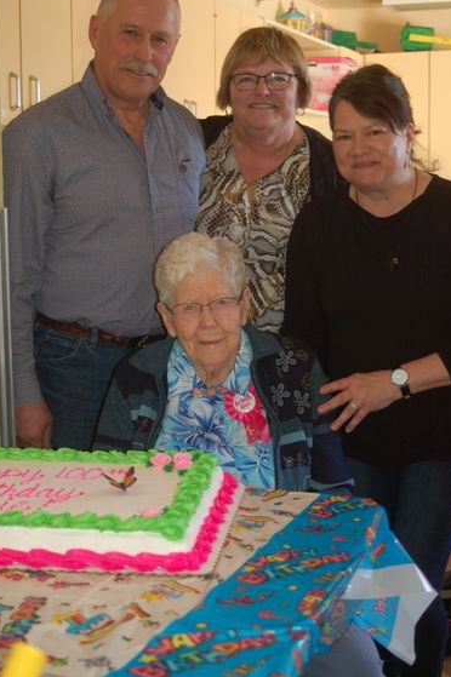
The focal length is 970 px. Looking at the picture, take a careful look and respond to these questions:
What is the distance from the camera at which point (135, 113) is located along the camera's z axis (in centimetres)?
238

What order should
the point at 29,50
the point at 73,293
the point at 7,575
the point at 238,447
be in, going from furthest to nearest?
the point at 29,50 > the point at 73,293 > the point at 238,447 > the point at 7,575

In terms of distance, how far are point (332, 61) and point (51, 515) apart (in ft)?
16.8

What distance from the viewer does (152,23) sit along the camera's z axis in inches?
89.9

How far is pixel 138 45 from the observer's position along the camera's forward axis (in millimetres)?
2271

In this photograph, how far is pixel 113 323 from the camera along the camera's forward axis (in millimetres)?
2289

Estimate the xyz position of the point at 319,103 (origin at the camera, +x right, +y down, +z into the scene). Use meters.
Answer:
(0.57, -1.44, 5.93)

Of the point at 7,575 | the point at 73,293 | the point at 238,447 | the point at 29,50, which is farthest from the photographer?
the point at 29,50

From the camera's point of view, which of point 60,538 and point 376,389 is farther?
point 376,389

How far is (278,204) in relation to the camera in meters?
2.39

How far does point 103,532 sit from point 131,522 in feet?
0.12

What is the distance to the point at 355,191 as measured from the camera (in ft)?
7.05

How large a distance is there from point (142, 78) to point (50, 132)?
0.86 ft

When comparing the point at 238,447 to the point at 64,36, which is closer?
the point at 238,447

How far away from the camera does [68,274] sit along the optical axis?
89.1 inches

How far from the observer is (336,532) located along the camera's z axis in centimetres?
140

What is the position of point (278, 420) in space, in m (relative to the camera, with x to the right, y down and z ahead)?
(0.10, 0.16, 1.88)

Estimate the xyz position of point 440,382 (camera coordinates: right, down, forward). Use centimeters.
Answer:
(43, 9, 196)

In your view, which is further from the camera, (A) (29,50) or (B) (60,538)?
(A) (29,50)

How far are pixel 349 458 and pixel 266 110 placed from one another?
2.89 feet

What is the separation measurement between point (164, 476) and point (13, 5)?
220cm

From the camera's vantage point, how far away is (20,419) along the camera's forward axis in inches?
87.6

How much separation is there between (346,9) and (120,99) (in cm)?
531
